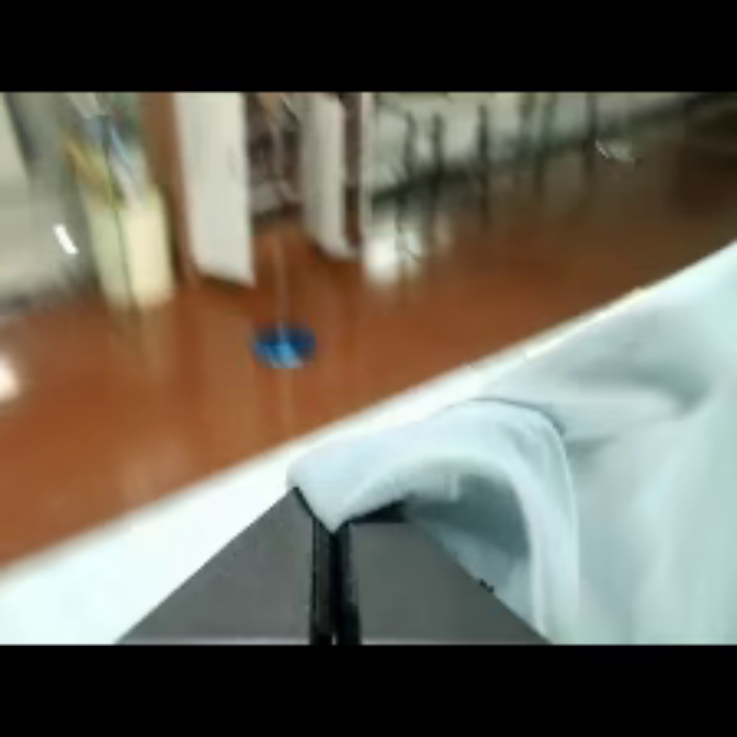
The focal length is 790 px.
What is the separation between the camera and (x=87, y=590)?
0.88 metres

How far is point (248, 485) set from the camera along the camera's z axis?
3.356 ft

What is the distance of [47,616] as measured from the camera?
846 millimetres

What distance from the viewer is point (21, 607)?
33.77 inches

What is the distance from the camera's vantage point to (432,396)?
3.926ft

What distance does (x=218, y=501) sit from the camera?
3.269 feet

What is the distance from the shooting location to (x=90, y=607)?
85.7cm

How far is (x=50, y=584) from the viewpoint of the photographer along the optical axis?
88.3cm

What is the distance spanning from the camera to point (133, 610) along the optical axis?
2.804 feet
